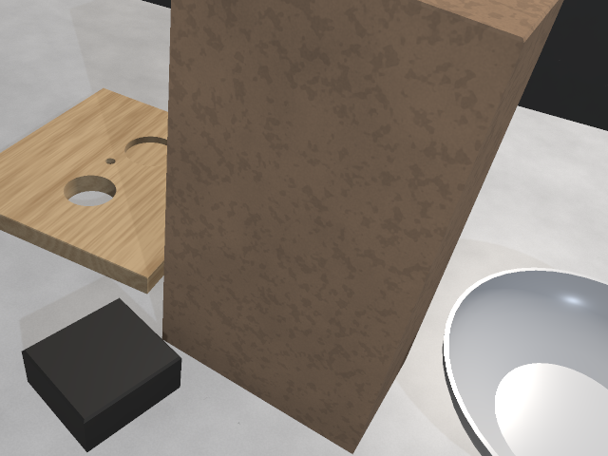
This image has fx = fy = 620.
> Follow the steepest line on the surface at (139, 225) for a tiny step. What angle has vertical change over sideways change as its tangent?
approximately 0°
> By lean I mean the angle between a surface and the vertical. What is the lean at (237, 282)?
approximately 0°
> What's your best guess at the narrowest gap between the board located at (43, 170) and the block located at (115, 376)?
approximately 3 centimetres
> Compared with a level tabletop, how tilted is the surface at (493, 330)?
approximately 39°
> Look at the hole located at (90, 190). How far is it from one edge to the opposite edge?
approximately 3 centimetres
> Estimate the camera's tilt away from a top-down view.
approximately 50°
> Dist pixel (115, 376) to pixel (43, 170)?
approximately 17 centimetres
